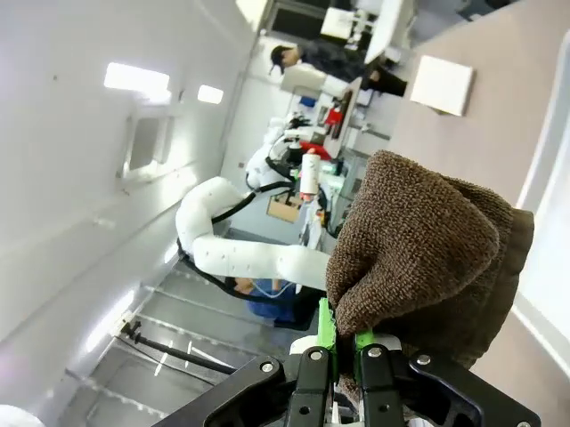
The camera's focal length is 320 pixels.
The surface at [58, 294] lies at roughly 217 cm from the camera.
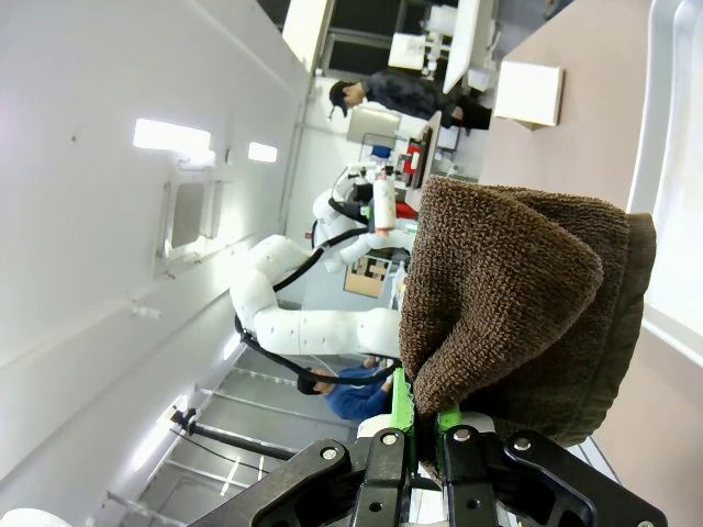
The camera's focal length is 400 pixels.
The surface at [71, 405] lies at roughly 197 cm from the camera.
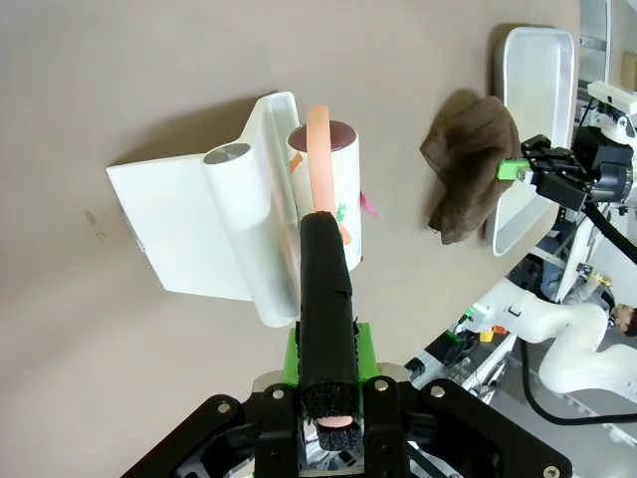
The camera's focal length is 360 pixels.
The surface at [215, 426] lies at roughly 9 cm from the camera.
